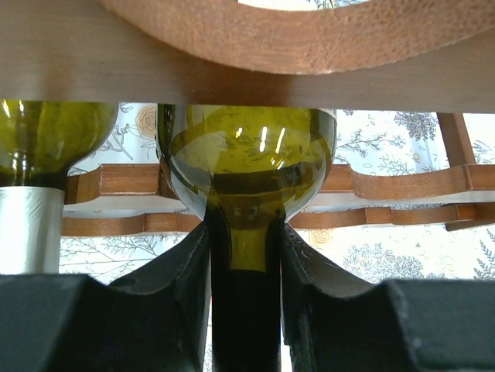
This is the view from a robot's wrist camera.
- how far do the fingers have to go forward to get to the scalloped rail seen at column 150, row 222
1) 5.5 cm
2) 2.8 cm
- 1)
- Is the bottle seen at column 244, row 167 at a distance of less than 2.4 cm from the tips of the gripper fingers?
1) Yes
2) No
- 2)
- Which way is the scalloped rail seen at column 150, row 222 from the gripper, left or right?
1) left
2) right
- 1)
